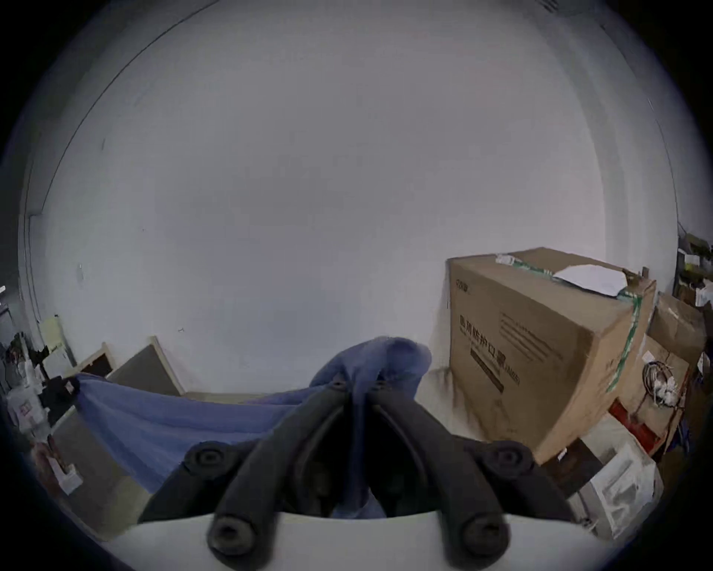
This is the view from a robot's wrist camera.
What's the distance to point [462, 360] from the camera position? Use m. 0.723 metres
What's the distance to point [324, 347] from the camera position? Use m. 0.835 metres
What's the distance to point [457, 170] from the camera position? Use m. 0.664 metres
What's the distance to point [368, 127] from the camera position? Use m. 0.619 metres
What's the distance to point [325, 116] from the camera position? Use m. 0.602 metres
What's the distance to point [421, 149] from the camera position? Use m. 0.643 metres
